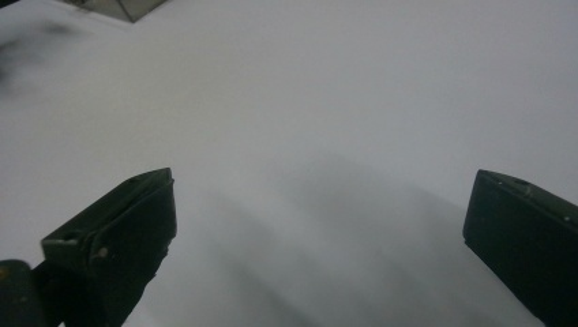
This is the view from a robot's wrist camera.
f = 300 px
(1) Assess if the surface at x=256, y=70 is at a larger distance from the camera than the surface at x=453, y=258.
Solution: yes
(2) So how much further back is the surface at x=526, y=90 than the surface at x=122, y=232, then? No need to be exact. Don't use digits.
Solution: ten centimetres
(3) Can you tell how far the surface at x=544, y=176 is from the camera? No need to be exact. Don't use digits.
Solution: thirteen centimetres
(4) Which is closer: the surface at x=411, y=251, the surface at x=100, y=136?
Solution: the surface at x=411, y=251
